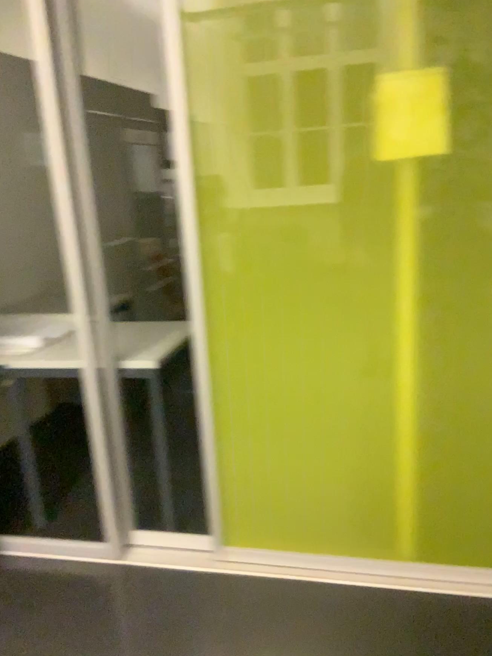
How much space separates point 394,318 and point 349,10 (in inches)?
34.9

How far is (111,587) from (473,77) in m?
1.96

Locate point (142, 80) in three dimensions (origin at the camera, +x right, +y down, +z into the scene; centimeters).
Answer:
(-31, -73, 180)

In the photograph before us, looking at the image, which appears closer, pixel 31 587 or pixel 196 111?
pixel 196 111

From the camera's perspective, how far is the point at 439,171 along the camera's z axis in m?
1.73

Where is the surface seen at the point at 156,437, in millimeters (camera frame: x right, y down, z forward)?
(-444, 544, 3013)

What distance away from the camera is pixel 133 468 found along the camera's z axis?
2.91 metres

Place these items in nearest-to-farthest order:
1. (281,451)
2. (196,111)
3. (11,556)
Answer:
(196,111), (281,451), (11,556)

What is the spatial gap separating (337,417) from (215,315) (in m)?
0.52

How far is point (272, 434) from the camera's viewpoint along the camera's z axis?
2058mm

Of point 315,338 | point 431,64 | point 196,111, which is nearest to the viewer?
point 431,64

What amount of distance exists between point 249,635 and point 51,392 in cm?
201

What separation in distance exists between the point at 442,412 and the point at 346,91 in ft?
3.30

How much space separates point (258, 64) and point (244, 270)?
2.00ft

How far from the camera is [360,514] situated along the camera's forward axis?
2.06 meters

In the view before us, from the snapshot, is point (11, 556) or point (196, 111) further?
point (11, 556)

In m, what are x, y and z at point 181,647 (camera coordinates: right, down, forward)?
(-0.19, 0.95, 1.81)

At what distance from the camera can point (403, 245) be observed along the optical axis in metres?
1.80

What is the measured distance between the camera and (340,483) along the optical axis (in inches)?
80.7

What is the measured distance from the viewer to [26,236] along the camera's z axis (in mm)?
3216

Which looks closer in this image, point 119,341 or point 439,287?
point 439,287

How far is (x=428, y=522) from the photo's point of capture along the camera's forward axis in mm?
2009

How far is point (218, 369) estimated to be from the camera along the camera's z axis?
2.02m
